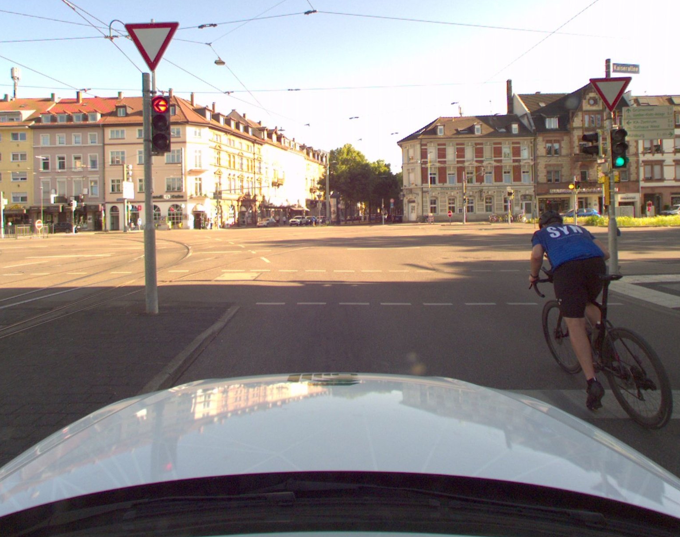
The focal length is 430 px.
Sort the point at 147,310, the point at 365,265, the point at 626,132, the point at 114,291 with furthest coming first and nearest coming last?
the point at 365,265, the point at 626,132, the point at 114,291, the point at 147,310

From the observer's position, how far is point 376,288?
8523mm

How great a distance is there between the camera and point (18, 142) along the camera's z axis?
54.4 m

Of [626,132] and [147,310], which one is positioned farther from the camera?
[626,132]

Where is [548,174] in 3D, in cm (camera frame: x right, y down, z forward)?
(2768, -1253, 5764)

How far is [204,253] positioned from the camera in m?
15.6

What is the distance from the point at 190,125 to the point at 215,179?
798 cm

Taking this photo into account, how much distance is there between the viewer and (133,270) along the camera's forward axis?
1119 centimetres

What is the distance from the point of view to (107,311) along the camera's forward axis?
249 inches

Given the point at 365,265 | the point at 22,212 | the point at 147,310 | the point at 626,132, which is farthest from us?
the point at 22,212

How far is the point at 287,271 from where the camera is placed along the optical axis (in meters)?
10.6

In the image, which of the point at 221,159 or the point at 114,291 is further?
the point at 221,159

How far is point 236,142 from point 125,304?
63.0 m

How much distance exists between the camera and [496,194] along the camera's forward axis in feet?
189

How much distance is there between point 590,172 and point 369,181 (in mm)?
30403

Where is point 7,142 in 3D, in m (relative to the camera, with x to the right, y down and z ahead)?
(-45.34, -16.82, 54.30)

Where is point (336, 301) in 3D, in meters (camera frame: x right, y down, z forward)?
(-0.08, 0.53, 7.39)

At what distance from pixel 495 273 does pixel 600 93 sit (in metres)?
4.43

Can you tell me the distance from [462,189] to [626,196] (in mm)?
21555

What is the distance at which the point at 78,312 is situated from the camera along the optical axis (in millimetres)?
6259

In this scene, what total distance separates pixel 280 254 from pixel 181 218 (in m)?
49.7

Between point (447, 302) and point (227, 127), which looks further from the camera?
point (227, 127)

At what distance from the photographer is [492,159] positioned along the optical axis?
2247 inches
